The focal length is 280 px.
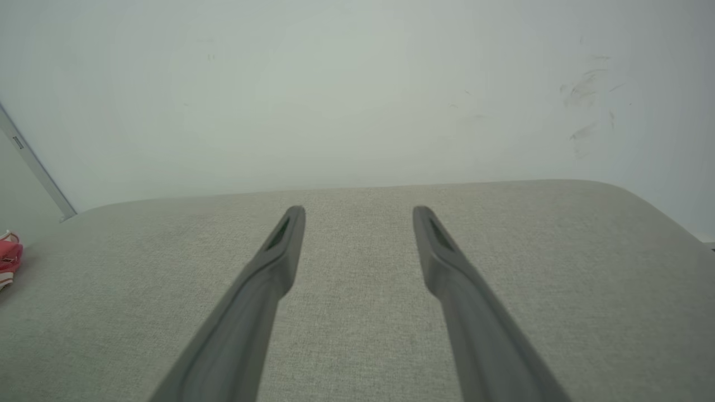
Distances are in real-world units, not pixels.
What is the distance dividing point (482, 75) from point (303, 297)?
1.664 ft

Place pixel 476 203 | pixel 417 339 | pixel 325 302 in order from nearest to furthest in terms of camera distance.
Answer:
pixel 417 339 → pixel 325 302 → pixel 476 203

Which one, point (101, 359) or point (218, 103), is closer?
point (101, 359)

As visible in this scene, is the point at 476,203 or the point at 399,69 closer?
the point at 476,203

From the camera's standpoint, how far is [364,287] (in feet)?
0.926

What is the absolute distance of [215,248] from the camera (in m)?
0.370

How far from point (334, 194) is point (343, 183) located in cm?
19.3

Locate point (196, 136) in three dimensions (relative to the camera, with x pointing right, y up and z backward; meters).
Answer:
(-0.393, 0.151, -0.664)

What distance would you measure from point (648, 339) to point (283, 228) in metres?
0.304

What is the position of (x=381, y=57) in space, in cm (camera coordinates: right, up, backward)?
(4.9, 27.2, -52.4)

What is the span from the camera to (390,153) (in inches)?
24.33

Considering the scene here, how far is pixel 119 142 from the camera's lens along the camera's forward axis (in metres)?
0.707

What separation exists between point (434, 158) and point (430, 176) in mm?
43

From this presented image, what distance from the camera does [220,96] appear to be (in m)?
0.605

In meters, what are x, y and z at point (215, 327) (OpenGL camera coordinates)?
(-0.032, -0.029, -0.061)

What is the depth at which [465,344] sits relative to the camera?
0.211 feet

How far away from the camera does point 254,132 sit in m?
0.636

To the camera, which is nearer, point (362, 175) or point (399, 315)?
point (399, 315)

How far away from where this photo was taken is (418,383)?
0.203 metres

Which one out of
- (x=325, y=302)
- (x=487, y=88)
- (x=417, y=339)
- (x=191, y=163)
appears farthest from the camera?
(x=191, y=163)

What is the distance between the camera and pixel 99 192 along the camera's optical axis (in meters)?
0.811

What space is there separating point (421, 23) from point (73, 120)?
35.58 inches

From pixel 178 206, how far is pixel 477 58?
63.9 cm
